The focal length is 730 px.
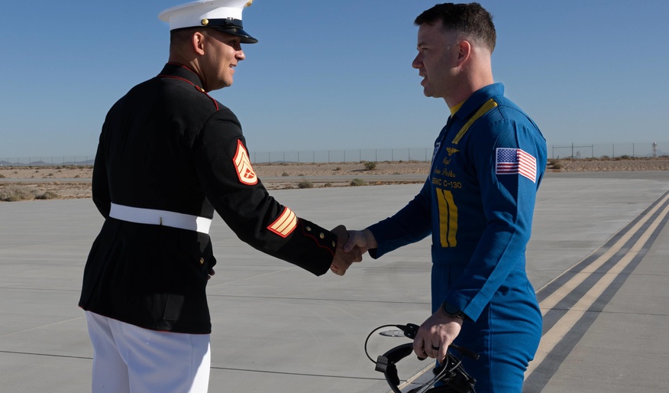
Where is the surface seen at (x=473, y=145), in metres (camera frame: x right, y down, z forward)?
(0.48, -0.17, 2.50)

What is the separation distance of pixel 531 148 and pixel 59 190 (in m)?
44.6

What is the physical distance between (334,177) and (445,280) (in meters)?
65.1

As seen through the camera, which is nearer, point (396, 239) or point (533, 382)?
point (396, 239)

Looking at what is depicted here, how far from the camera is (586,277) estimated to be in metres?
9.04

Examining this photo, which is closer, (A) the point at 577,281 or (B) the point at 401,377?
(B) the point at 401,377

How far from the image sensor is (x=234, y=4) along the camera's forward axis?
280cm

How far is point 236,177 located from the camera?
2.46 m

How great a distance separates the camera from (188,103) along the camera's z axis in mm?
2470

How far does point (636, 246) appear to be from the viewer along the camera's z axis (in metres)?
12.1

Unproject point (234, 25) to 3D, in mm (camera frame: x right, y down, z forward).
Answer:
(-378, -648, 2759)

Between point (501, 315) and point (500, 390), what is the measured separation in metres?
0.25

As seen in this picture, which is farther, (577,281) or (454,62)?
(577,281)

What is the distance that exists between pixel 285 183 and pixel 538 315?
165 ft

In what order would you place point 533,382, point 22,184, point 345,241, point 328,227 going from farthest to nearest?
point 22,184, point 328,227, point 533,382, point 345,241

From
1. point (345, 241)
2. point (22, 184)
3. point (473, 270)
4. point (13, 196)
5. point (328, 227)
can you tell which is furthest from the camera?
point (22, 184)

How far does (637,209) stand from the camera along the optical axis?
19889mm

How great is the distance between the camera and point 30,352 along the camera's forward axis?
5708mm

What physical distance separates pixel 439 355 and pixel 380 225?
1.07 metres

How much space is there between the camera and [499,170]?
2.36 m

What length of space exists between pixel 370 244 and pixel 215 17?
3.94ft

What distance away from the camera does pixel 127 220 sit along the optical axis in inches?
99.1

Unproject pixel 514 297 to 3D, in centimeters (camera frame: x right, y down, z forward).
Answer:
(63, 35, 255)
